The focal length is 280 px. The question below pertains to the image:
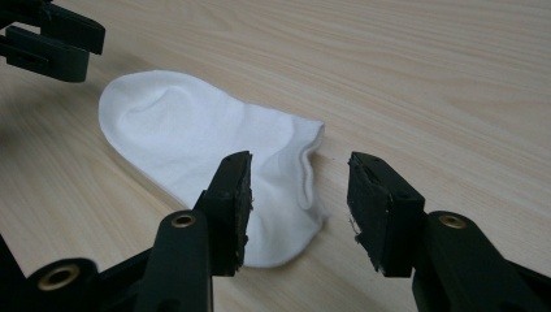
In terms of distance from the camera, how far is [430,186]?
0.154 m

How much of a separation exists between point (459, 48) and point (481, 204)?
129 mm

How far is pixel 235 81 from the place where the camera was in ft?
0.752

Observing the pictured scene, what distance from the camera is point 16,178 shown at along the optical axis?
0.208m

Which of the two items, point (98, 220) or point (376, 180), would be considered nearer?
point (376, 180)

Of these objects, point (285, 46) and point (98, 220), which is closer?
point (98, 220)

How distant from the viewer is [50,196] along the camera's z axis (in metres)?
0.193

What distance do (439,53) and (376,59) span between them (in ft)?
0.151

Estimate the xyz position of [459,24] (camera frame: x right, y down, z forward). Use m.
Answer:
(0.148, -0.106, 0.226)

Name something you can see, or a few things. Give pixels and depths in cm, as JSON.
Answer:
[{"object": "cuff", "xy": [306, 176], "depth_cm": 15.8}]

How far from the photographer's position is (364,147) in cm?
17.5

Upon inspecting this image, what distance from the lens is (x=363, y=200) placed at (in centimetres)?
8.2

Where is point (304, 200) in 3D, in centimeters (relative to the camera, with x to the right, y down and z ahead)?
(1.6, 2.5, 15.4)

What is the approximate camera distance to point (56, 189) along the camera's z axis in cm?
19.6

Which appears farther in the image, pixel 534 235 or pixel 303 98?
pixel 303 98

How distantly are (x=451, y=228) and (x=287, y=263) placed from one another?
9.5 centimetres

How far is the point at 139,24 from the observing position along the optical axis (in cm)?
31.0

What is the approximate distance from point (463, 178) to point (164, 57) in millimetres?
257
